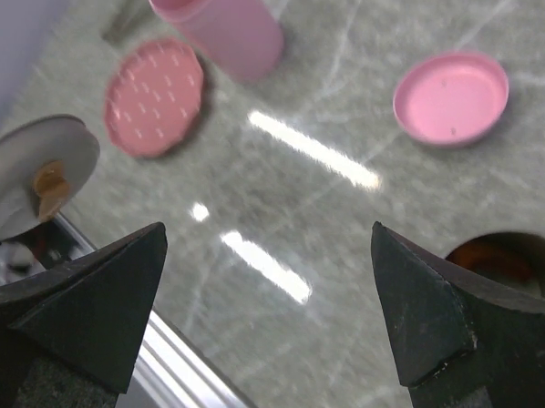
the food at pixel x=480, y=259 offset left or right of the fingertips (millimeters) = right: 203
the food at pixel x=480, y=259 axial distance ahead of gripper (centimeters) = 9.0
